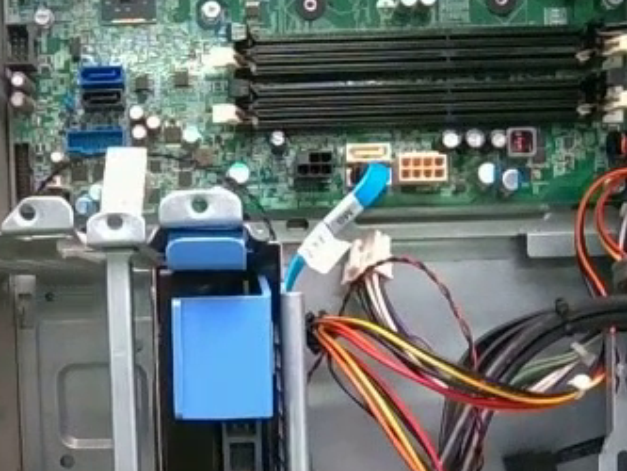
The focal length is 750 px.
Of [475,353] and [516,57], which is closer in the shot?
[475,353]

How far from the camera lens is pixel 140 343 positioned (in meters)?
0.160

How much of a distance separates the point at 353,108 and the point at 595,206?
10.6cm

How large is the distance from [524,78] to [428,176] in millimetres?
54

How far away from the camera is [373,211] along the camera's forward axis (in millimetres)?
315

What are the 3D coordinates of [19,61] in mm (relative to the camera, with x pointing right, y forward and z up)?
(-114, 287, 68)

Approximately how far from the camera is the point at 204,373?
155 mm

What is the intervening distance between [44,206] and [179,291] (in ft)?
0.110

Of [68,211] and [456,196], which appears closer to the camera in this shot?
[68,211]

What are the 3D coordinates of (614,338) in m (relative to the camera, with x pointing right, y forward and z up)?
(0.104, 0.270, -0.036)

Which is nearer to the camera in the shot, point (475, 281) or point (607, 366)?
point (607, 366)

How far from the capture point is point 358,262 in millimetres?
302

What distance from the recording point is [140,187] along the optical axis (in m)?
0.235

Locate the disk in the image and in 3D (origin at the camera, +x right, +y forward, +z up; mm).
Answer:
(223, 360), at (-19, 156, -27)

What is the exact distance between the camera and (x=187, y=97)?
11.79 inches

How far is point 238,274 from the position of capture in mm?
162

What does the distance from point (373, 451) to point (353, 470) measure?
1.2 cm

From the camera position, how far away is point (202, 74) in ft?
0.987
